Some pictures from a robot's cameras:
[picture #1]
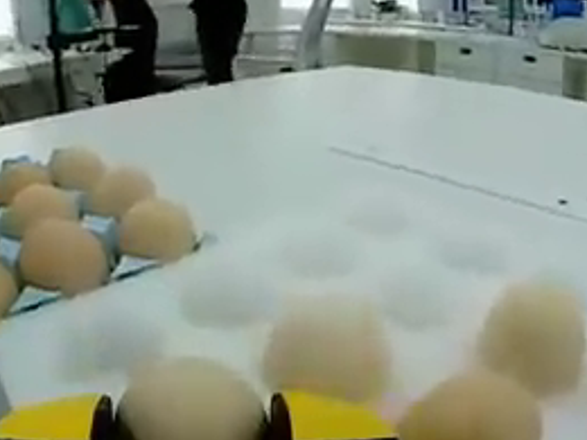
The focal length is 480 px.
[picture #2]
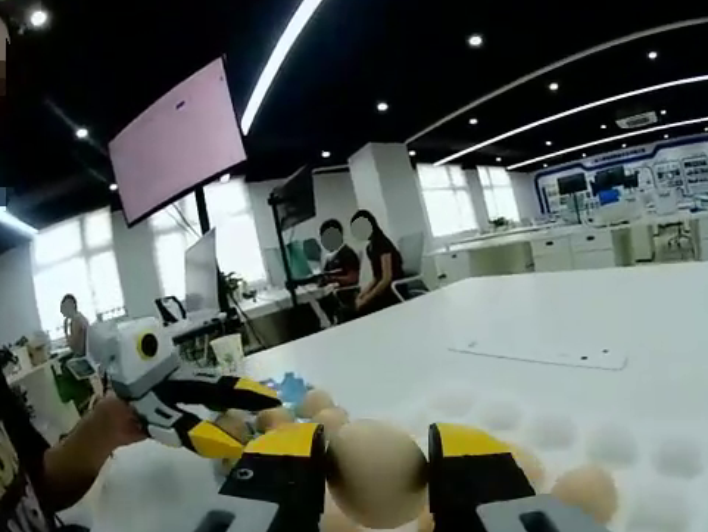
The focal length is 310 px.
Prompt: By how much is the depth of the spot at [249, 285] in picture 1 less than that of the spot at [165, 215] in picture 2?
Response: 4.043 meters

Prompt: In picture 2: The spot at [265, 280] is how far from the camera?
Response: 4.675 meters

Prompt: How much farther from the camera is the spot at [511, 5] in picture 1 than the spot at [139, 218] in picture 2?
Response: 3.920 meters

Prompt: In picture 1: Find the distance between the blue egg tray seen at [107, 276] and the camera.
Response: 0.200 meters

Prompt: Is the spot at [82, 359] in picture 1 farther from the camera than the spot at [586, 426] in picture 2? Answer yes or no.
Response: no

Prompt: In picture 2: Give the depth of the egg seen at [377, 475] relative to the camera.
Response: 0.082 meters

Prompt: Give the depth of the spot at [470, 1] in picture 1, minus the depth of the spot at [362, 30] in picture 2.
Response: 3.648 meters

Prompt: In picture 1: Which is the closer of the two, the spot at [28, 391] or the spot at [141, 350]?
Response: the spot at [28, 391]

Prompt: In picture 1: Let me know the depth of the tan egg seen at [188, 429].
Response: 0.099 meters

